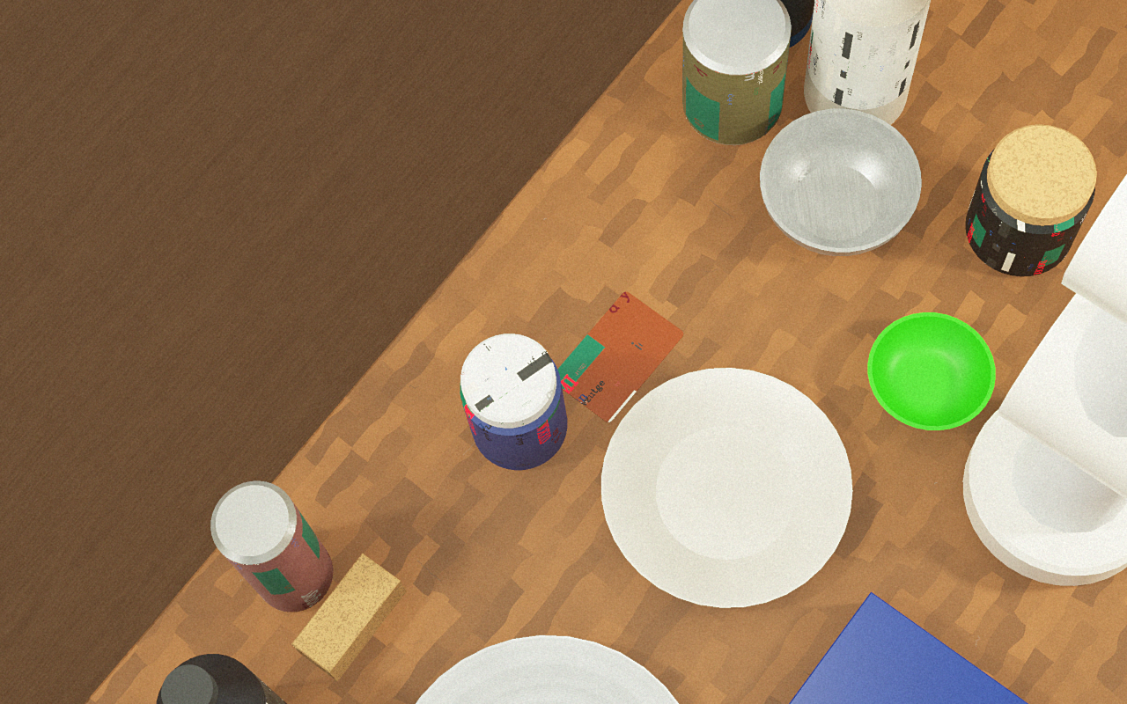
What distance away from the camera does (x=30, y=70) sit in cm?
235.9

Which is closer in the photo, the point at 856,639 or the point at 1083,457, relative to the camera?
the point at 1083,457

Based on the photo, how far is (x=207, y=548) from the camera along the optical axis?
6.904ft

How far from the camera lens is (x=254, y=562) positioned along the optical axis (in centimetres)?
108.4

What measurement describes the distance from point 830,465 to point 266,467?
42.37 inches

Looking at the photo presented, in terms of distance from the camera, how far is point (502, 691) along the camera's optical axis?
3.830 feet

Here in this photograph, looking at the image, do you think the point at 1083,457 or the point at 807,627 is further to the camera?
the point at 807,627

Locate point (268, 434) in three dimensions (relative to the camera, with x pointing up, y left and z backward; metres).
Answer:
(-0.099, 0.355, -2.152)

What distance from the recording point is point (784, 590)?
1.171m

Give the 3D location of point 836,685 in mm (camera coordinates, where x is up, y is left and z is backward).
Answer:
(-212, -173, -1137)

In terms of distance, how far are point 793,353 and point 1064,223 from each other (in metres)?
0.202

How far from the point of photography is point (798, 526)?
1199 mm

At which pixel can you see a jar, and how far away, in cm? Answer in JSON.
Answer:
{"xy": [1031, 200], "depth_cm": 118.0}

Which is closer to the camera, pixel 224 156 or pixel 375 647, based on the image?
pixel 375 647

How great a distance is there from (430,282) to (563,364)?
97.3 cm

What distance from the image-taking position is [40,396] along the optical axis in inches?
86.13

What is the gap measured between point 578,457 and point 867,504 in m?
0.199

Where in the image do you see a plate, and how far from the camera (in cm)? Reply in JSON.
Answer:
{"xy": [726, 487], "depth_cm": 121.6}

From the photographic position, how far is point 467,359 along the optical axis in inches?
45.58
